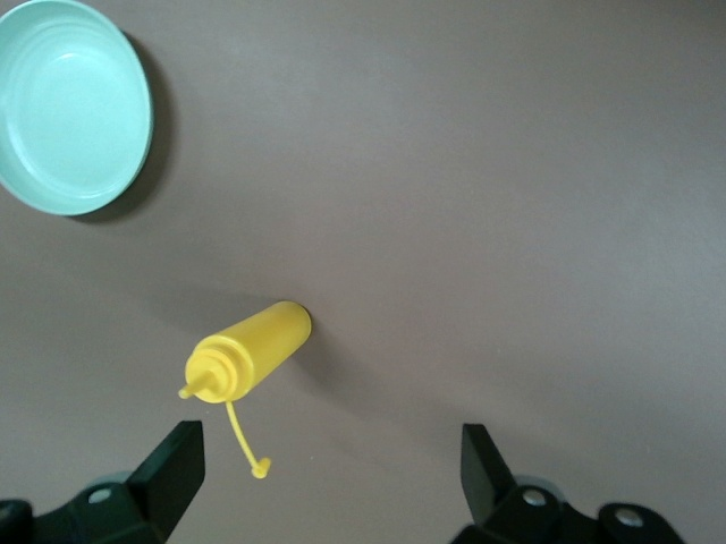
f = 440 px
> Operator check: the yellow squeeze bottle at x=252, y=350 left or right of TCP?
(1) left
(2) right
1
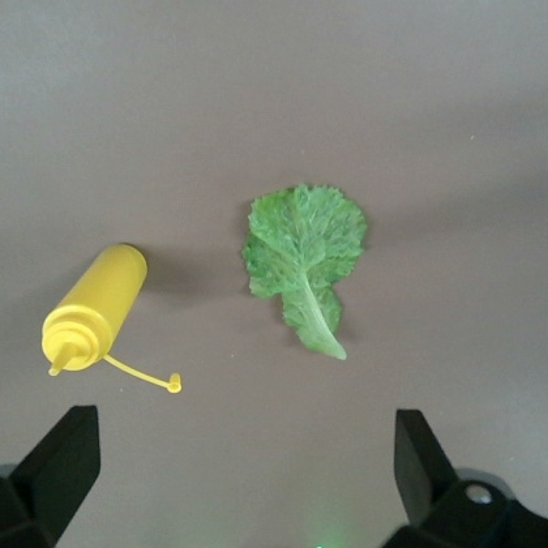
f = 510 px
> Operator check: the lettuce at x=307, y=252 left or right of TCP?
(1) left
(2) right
2
